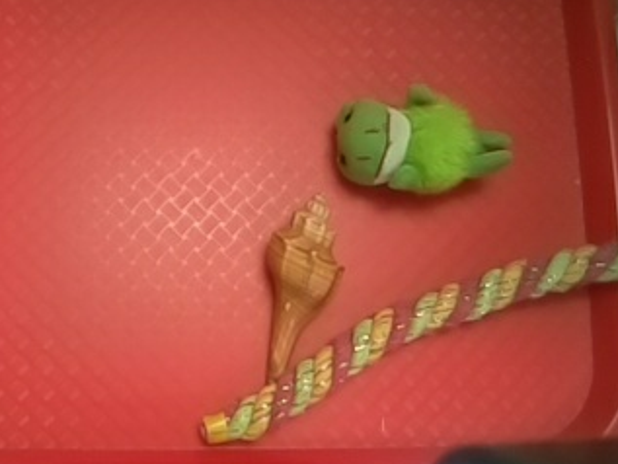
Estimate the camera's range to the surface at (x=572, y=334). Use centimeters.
31.1 cm.
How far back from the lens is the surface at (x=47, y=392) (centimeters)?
26.4 cm.
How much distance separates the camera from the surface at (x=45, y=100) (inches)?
11.4 in.
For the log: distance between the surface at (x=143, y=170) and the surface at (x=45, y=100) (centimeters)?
5.7 cm.
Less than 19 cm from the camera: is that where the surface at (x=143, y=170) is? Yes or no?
No.
